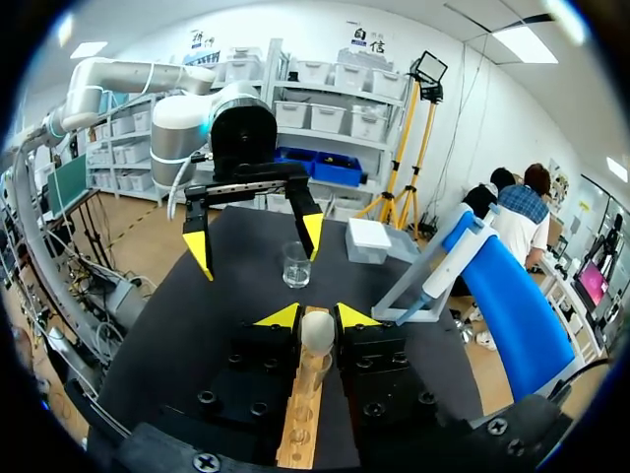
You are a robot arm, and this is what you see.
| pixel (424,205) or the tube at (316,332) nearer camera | tube at (316,332) |
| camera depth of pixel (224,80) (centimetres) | 143.8 |
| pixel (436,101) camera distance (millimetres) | 1388 |
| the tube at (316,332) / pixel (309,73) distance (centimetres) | 192.2 |
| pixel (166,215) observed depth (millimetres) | 1908 |
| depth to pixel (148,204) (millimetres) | 2035 |
